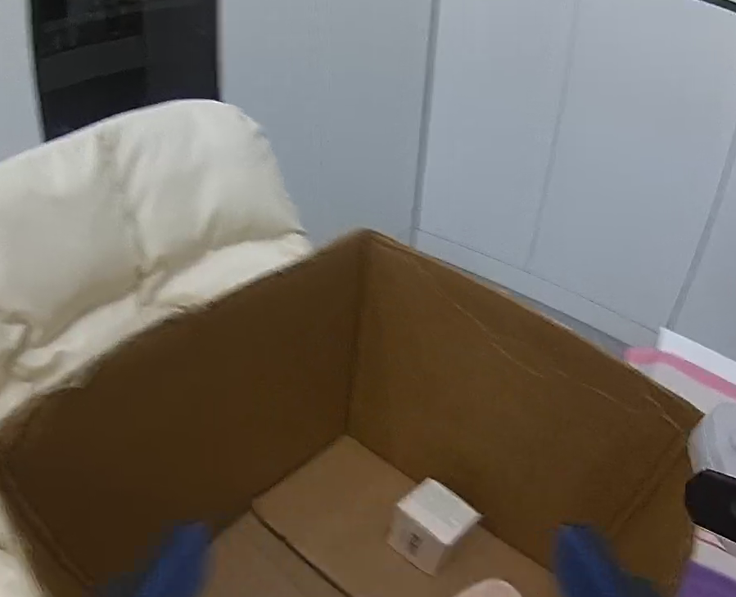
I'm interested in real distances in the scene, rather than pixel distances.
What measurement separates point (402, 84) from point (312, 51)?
37.9 centimetres

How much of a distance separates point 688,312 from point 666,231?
0.792ft

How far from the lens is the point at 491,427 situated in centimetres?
36.1

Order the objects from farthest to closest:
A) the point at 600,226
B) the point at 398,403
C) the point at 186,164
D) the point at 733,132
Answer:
the point at 600,226 → the point at 733,132 → the point at 186,164 → the point at 398,403

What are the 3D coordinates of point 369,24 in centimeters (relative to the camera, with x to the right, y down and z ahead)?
(0.0, -72.6, 117.8)

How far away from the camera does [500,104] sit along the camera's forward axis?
4.439 ft

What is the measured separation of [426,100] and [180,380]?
142.9cm

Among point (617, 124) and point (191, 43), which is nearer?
point (191, 43)

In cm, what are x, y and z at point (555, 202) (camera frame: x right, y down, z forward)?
(53.3, -29.3, 136.9)

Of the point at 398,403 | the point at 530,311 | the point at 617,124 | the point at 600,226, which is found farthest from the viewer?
the point at 600,226

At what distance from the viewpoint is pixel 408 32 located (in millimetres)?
1308

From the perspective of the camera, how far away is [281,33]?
39.16 inches

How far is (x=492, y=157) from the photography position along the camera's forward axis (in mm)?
1446

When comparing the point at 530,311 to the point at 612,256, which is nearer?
the point at 530,311

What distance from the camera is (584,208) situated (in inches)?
51.84

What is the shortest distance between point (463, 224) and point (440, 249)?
144 mm

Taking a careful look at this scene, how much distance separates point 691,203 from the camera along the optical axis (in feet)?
3.60

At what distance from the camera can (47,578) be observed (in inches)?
6.23

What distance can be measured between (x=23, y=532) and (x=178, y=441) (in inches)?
5.16

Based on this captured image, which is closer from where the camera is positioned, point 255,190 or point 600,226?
point 255,190

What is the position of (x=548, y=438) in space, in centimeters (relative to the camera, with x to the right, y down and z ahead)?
(12.8, 9.5, 32.7)

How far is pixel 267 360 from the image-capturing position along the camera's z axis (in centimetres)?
34.1

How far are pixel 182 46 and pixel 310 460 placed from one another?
829mm
